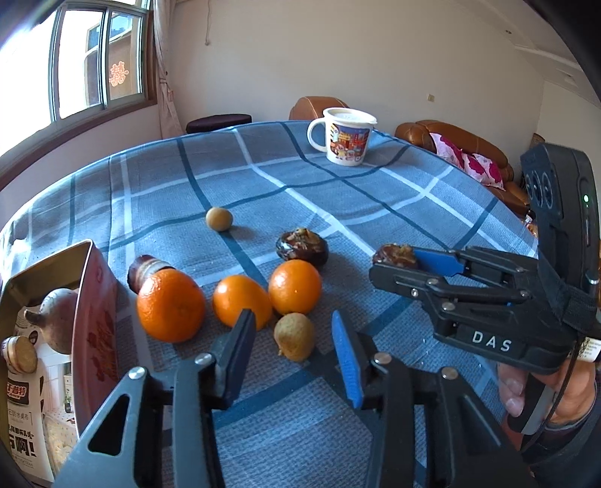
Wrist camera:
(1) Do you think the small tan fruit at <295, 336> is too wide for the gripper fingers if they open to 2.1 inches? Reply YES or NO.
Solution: NO.
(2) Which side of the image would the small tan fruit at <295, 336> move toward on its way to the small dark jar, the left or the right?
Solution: Left.
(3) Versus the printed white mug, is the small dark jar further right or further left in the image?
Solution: Left.
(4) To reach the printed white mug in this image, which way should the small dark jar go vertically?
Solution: Up.
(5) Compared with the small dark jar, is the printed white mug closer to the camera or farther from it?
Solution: Farther.
